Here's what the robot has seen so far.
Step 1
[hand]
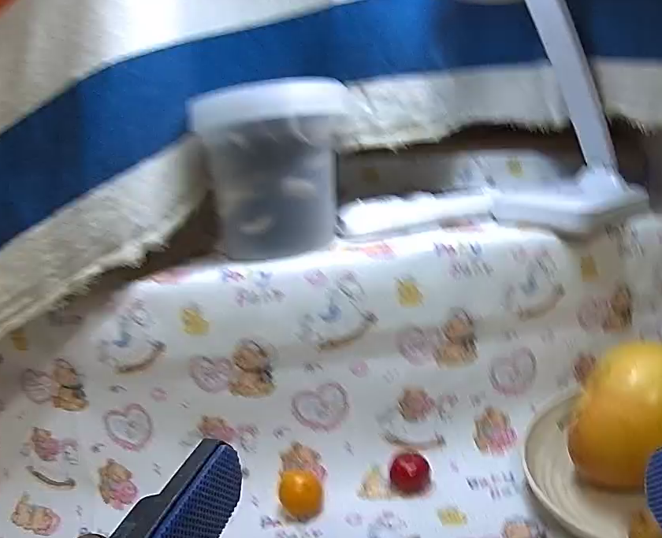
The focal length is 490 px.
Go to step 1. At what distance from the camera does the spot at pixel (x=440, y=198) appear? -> 359 millimeters
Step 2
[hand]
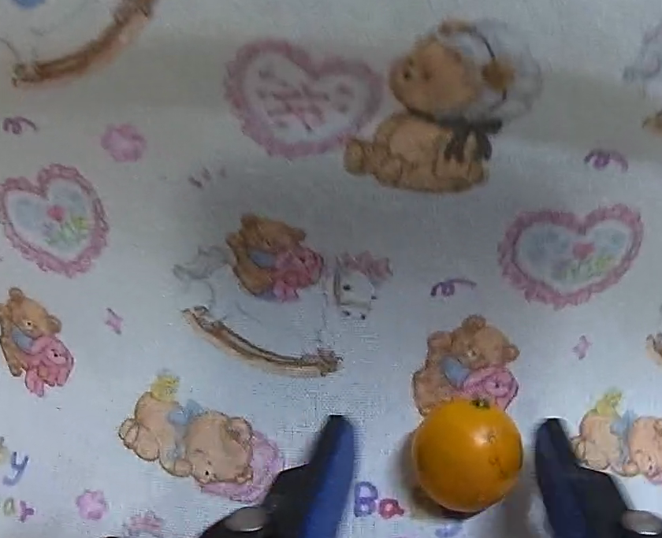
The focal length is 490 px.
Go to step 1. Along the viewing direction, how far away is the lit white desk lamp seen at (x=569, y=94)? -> 326 millimeters
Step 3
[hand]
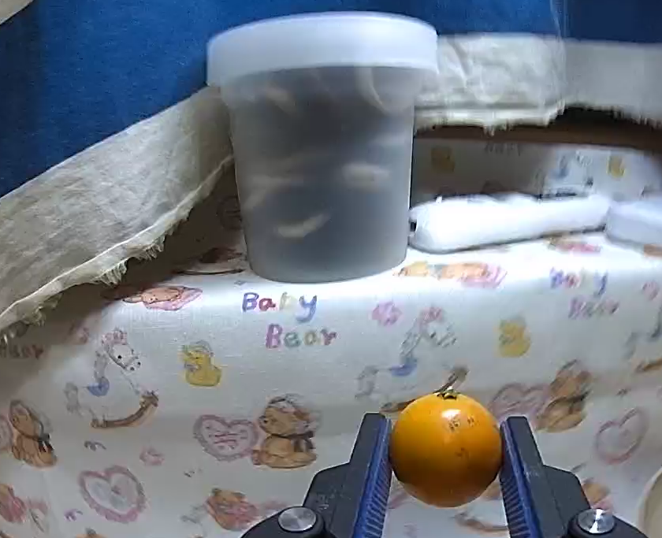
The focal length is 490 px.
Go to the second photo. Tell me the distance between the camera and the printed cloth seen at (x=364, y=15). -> 74 millimeters
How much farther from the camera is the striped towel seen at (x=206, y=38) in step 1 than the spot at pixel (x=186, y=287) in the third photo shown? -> 110 millimeters
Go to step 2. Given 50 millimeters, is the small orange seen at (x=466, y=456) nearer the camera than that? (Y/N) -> N
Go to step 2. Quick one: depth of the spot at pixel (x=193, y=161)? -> 97 millimeters
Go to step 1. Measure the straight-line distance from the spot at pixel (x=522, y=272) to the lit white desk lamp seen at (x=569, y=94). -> 153 millimeters
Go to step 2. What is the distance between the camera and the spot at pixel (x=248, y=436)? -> 127 millimeters
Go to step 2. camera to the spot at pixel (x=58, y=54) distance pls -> 80 millimeters
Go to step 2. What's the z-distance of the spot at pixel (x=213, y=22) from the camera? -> 77 millimeters
